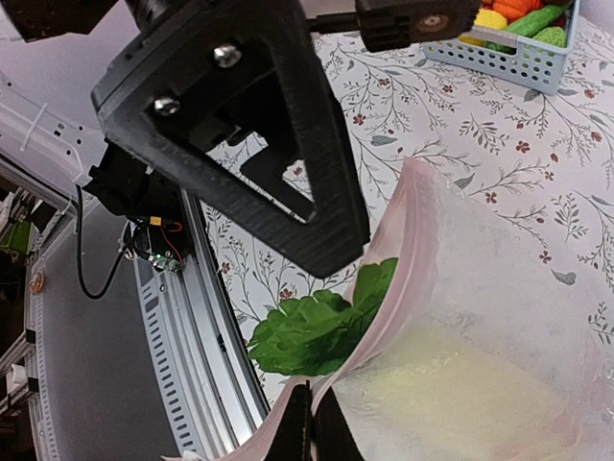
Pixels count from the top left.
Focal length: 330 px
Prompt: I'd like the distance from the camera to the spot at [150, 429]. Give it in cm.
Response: About 33.4 cm.

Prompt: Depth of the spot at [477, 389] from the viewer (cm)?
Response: About 23.4 cm.

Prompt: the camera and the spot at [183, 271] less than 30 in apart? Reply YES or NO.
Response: YES.

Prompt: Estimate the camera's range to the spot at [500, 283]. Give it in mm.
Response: About 266 mm.

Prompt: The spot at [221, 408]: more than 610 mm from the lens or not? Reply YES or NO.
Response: NO.

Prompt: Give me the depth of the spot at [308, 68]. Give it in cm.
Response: About 7.4 cm.

